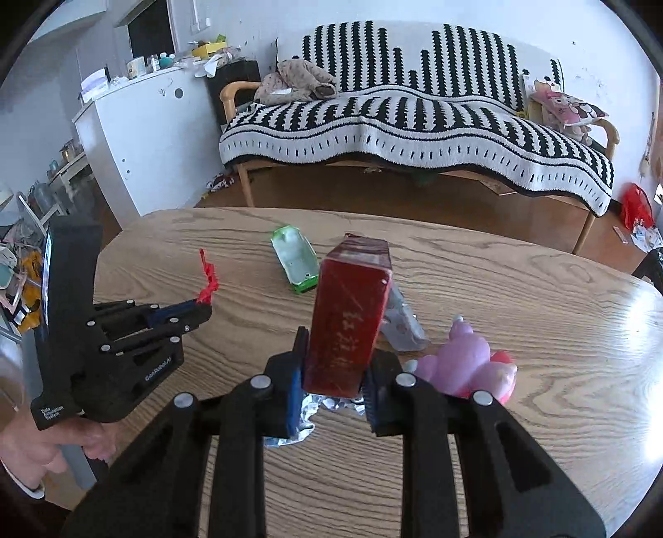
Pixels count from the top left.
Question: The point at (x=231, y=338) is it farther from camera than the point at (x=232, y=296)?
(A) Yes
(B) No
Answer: (B) No

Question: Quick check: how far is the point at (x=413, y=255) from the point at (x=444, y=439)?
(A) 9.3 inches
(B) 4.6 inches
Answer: (A) 9.3 inches

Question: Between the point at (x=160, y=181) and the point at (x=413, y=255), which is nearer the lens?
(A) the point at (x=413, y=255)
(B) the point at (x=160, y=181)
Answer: (A) the point at (x=413, y=255)

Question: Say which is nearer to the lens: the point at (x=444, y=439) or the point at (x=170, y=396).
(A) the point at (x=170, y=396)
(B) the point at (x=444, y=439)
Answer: (B) the point at (x=444, y=439)

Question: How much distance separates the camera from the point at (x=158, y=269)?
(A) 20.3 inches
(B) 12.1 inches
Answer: (B) 12.1 inches

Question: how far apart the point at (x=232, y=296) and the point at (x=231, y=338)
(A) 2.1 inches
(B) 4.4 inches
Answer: (A) 2.1 inches

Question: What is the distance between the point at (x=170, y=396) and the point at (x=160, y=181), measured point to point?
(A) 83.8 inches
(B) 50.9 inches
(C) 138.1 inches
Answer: (B) 50.9 inches

